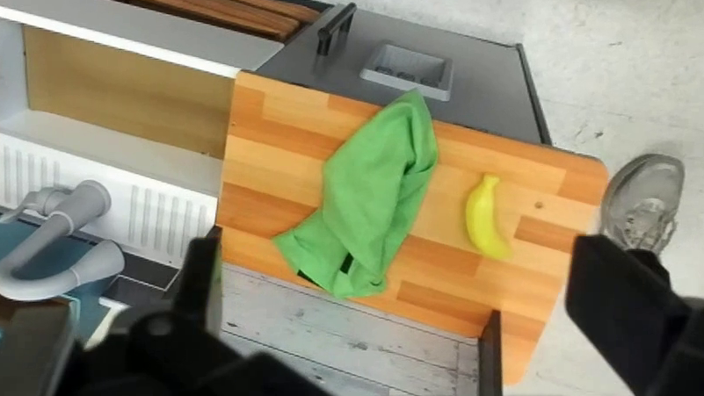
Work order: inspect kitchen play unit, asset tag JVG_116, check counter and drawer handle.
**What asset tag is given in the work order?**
JVG_116

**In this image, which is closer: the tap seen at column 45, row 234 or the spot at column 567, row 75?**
tap seen at column 45, row 234

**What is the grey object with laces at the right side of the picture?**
It is a shoe.

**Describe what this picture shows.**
A robot's gripper is over a toy-like kitchen with a grey tap and a wood-patterned counter that holds a green cloth and a yellow banana.

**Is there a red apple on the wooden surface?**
No, there is no red apple on the wooden surface.

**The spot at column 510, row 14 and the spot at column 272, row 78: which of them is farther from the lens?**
spot at column 510, row 14

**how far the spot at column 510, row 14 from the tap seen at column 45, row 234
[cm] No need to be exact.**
83

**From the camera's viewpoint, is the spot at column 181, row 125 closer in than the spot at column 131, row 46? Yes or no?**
no

